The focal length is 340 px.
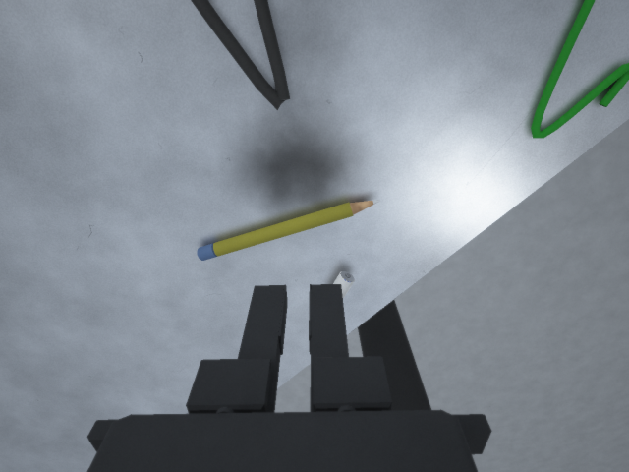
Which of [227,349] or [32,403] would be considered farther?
[32,403]

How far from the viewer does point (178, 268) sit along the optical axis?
0.21 metres

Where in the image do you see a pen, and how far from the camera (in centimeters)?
(283,229), 19.2 centimeters

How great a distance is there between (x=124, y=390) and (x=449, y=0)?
1.089 feet

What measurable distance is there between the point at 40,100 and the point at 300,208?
0.14 metres

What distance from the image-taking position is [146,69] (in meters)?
0.16

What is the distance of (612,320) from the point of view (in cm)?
138.0

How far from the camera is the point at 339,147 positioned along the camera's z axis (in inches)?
6.98

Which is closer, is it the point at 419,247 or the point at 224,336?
the point at 419,247

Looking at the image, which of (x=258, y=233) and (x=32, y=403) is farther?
(x=32, y=403)

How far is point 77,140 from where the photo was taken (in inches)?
6.76

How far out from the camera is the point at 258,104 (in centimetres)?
16.6

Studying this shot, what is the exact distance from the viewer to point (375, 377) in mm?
111

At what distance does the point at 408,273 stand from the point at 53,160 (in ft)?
0.69

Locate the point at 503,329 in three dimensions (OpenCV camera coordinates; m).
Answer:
(0.769, 0.381, 1.392)

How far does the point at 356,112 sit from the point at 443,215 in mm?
80

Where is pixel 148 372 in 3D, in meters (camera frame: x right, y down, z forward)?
(-0.127, 0.104, 0.263)

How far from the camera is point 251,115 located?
16.8 cm
